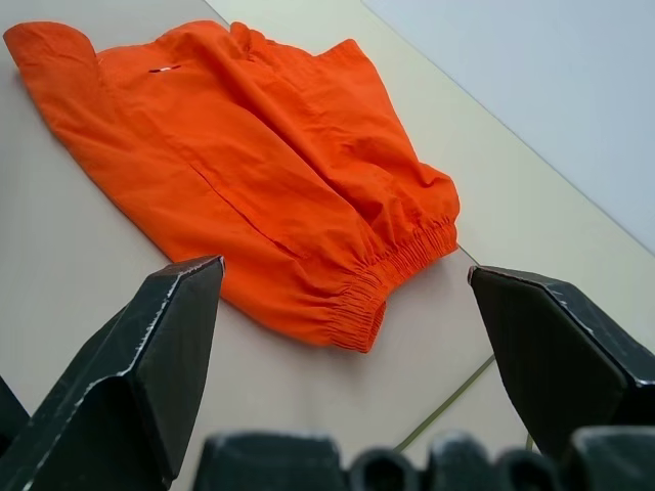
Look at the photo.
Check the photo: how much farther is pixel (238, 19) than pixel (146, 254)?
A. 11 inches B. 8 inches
B. 8 inches
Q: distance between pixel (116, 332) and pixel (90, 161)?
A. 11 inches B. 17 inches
A. 11 inches
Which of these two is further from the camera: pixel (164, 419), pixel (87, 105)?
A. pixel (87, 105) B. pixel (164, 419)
A. pixel (87, 105)
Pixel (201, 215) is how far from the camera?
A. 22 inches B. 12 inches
B. 12 inches
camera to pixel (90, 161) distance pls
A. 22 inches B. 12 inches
B. 12 inches
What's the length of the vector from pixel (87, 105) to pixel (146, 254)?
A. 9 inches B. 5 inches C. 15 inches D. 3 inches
B. 5 inches
